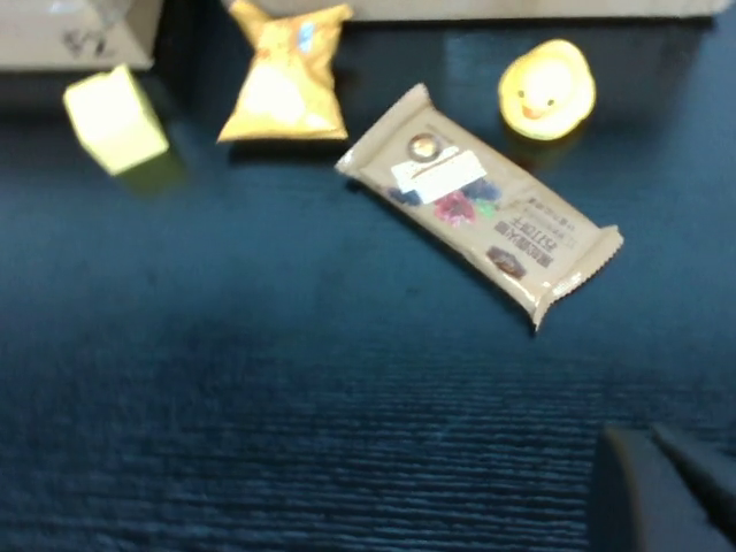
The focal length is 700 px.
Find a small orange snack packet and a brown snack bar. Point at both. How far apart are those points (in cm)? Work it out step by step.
Small orange snack packet: pixel (288, 100), depth ≈ 37.3 cm
Brown snack bar: pixel (478, 201), depth ≈ 34.8 cm
Gap across the image ≈ 11.3 cm
Depth gap = 37.3 - 34.8 = 2.5 cm
Distance = sqrt(gap across the image^2 + depth gap^2) = sqrt(11.3^2 + 2.5^2) = 11.6 cm
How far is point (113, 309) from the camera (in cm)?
36.7
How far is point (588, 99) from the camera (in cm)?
36.2
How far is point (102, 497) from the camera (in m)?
0.334
